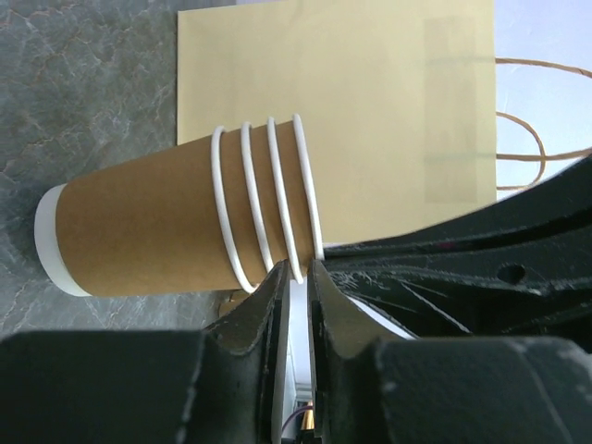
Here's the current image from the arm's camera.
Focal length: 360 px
Quick one: depth of the surface at [243, 281]?
a) 0.104 m b) 0.282 m c) 0.171 m
c
Out of the surface at [537, 416] and the surface at [205, 188], which is closer in?
a) the surface at [205, 188] b) the surface at [537, 416]
b
The surface at [80, 117] closer than 0.44 m to the lens?
a) No b) Yes
b
depth from camera for the surface at [564, 233]
a) 0.191 m b) 0.090 m c) 0.131 m d) 0.278 m
c
Order the surface at [410, 293] and the surface at [270, 427] by distance to the camera: which is closest?
a) the surface at [410, 293] b) the surface at [270, 427]
b
The surface at [205, 188] from the surface at [537, 416], distance?
a) 0.148 m b) 0.103 m c) 0.212 m d) 0.071 m
a
Please compute the straight-line distance between the surface at [564, 233] and the surface at [410, 293].
a) 0.063 m b) 0.121 m
a
how far away is the surface at [243, 281] from the surface at [270, 427]
a) 0.037 m b) 0.080 m
b
